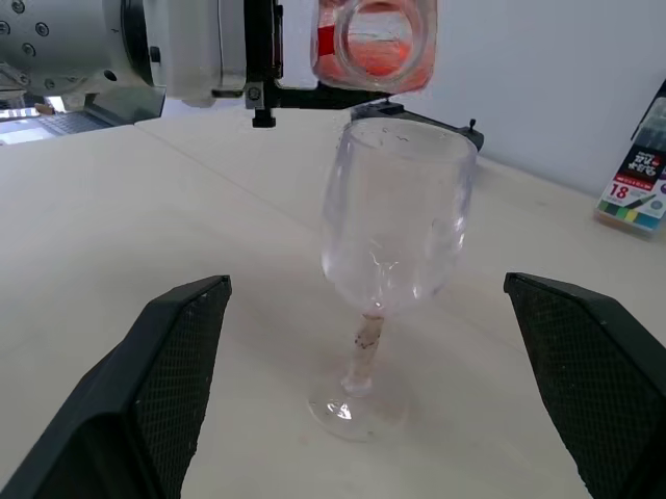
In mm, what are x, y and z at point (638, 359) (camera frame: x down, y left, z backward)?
(17, -48, -63)

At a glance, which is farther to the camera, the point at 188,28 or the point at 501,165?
the point at 501,165

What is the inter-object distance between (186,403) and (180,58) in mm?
143

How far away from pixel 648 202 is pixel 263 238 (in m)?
0.444

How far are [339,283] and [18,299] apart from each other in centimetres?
26.9

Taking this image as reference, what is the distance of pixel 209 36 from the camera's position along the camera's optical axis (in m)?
0.162

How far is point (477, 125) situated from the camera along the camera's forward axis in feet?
2.186

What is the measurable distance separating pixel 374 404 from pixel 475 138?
430 millimetres

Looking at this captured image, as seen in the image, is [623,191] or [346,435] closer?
[346,435]

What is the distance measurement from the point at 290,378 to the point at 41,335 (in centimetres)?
17.7

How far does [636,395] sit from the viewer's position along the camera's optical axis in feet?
0.202

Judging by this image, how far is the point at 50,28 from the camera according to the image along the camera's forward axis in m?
0.179

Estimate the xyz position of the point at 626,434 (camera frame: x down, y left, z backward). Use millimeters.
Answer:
(29, -46, -63)

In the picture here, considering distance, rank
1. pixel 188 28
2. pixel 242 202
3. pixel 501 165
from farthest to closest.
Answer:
pixel 501 165
pixel 242 202
pixel 188 28

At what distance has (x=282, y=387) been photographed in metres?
0.266

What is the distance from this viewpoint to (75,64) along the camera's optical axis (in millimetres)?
190

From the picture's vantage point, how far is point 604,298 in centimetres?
7.7

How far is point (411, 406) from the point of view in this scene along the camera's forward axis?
26.3 cm

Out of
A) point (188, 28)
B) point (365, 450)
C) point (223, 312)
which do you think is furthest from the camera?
point (365, 450)

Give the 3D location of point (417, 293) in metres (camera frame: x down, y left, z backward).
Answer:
(0.019, -0.039, -0.180)

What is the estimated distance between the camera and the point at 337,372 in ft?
0.917

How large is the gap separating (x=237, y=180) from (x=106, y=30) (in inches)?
13.30

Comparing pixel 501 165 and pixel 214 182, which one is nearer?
pixel 214 182
